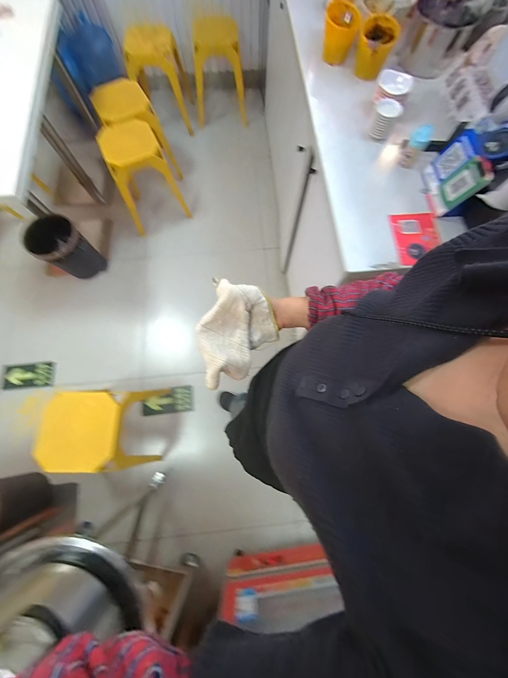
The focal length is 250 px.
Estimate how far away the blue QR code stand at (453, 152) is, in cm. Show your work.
Edge pixels: (434, 173), (478, 139)
Physical size ≈ 14.6 cm
Size in the image = √((478 − 434)² + (173 − 139)²) = 56 px
Distance from the camera = focal length × physical size / size in the image = 250 × 14.6 / 56 = 65.2 cm
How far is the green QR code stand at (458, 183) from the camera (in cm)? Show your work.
Edge pixels: (428, 203), (486, 162)
Physical size ≈ 18.2 cm
Size in the image = √((486 − 428)² + (203 − 162)²) = 71 px
Distance from the camera = focal length × physical size / size in the image = 250 × 18.2 / 71 = 64.1 cm
